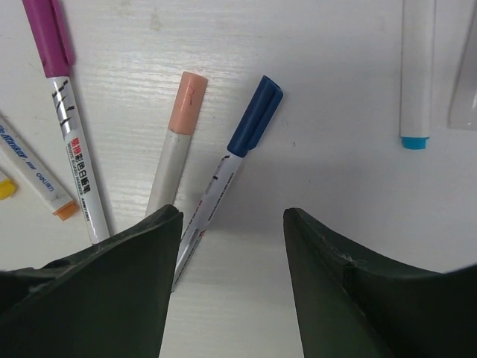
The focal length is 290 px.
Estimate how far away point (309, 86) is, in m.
0.148
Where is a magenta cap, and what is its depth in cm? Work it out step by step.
Position in the image: (43, 13)
Opposite edges: (35, 41), (66, 31)
Size in pixels = √((66 - 35)² + (41 - 31)²) = 33 px
Actual size ≈ 1.5 cm
Depth = focal length · actual size / size in pixels = 290 · 1.5 / 33 = 13.2 cm
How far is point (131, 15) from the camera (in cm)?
14.4
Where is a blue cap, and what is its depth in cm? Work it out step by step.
Position in the image: (267, 97)
Opposite edges: (237, 155), (274, 82)
Size in pixels = √((274 - 237)² + (155 - 82)²) = 82 px
Actual size ≈ 4.0 cm
Depth = focal length · actual size / size in pixels = 290 · 4.0 / 82 = 14.1 cm
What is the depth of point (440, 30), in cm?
13.7
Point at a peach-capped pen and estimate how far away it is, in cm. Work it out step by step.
Position in the image: (191, 91)
Opposite edges: (164, 143), (188, 149)
Size in pixels = √((188 - 164)² + (149 - 143)²) = 25 px
Actual size ≈ 1.3 cm
Depth = focal length · actual size / size in pixels = 290 · 1.3 / 25 = 15.1 cm
